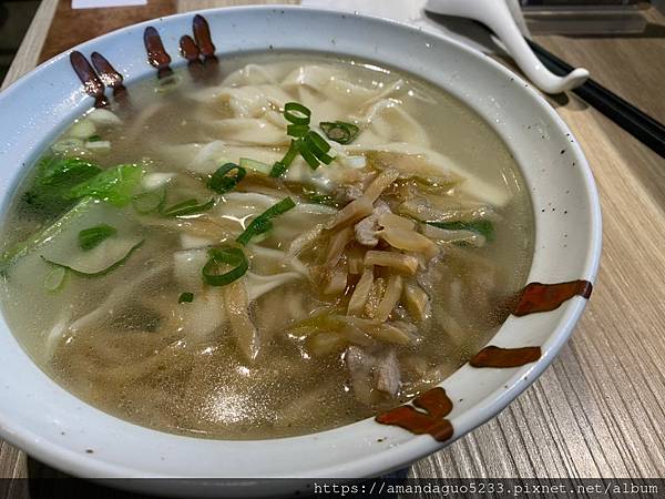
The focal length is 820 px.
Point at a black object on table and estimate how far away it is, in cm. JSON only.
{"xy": [610, 103], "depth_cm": 39.2}
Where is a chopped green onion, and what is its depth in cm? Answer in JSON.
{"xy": [469, 226], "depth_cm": 30.0}
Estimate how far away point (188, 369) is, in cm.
25.7
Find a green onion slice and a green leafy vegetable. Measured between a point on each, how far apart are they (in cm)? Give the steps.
Green onion slice: at (265, 221), depth ≈ 29.5 cm
Green leafy vegetable: at (101, 270), depth ≈ 28.3 cm
Difference in the image plane ≈ 5.9 cm
Depth difference = 29.5 − 28.3 = 1.2 cm
Distance = √(difference in the image plane² + depth difference²) = √(5.9² + 1.2²) = 6.0 cm
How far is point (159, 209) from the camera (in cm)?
30.4
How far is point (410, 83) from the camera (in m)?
0.365
